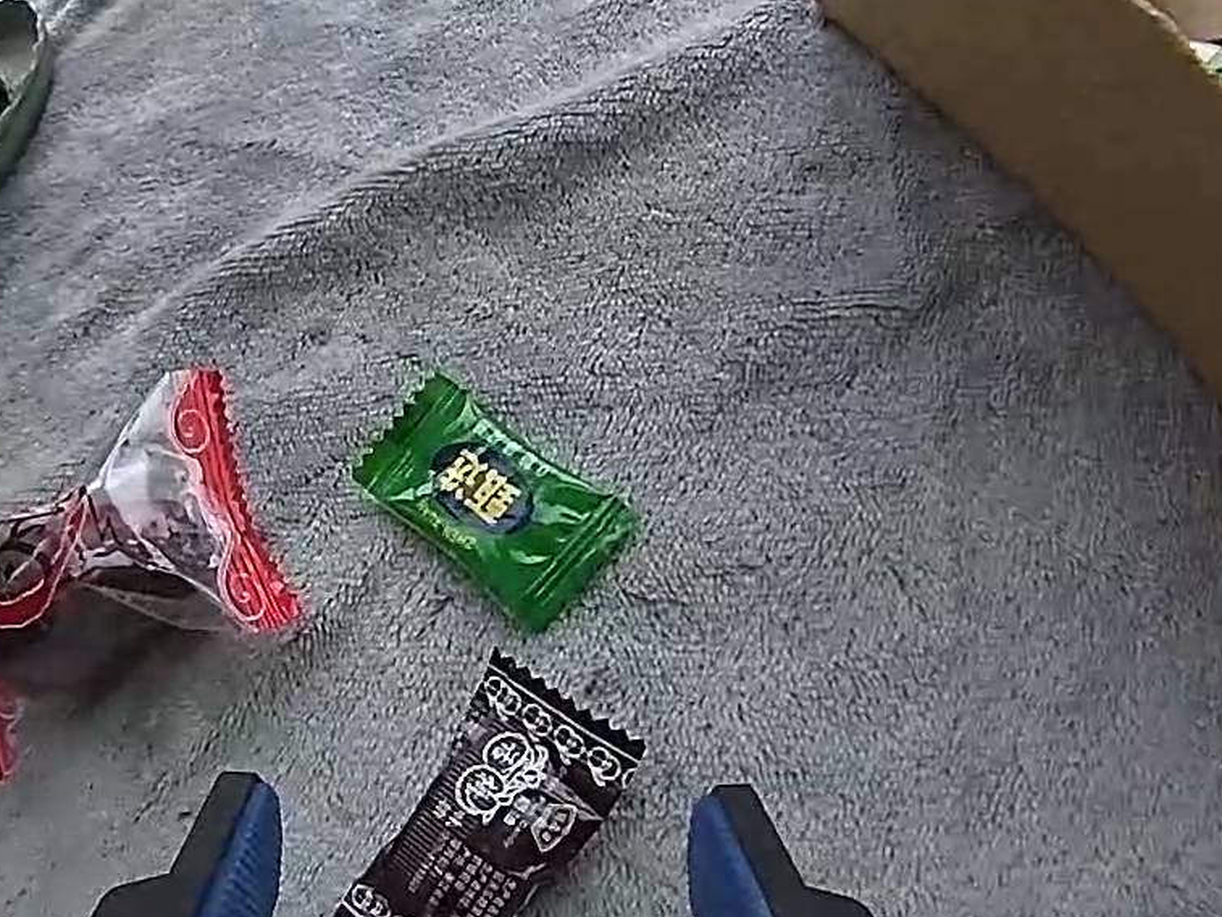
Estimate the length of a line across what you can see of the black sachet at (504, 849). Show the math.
Real span ~ 2.2 cm
Opposite edges: (422, 796), (549, 879)
Span in the image = sqrt((549 - 422)**2 + (879 - 796)**2) = 152 px
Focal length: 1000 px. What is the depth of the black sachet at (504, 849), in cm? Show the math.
Depth = focal length * real span / span in the image = 1000 * 2.2 / 152 = 14.5 cm
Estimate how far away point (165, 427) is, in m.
0.17
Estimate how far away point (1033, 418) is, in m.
0.14
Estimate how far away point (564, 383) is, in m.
0.17
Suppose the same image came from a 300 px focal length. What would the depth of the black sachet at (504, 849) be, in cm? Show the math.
Depth = focal length * real span / span in the image = 300 * 2.2 / 152 = 4.3 cm
